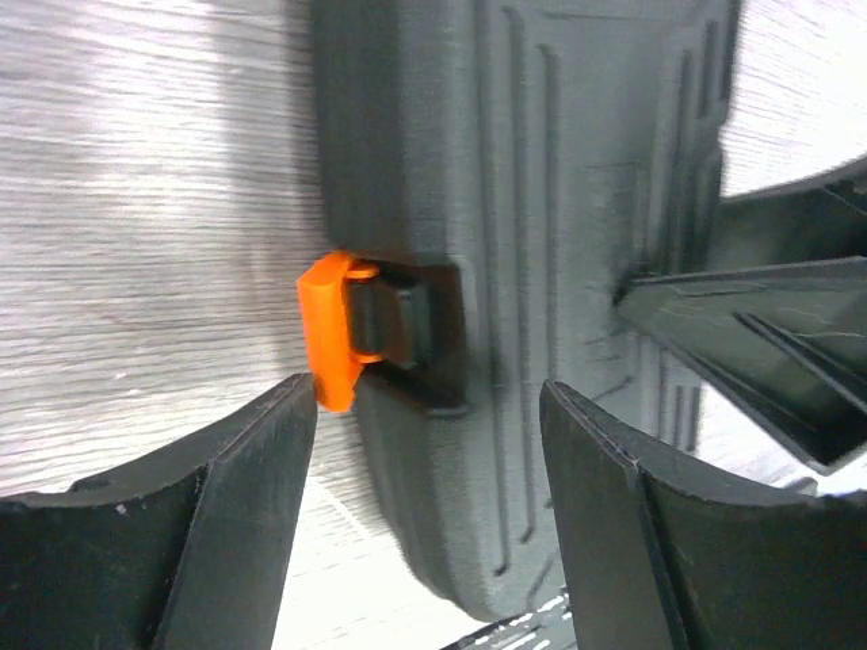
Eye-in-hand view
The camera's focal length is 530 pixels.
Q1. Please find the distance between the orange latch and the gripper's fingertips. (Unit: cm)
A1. 2.6 centimeters

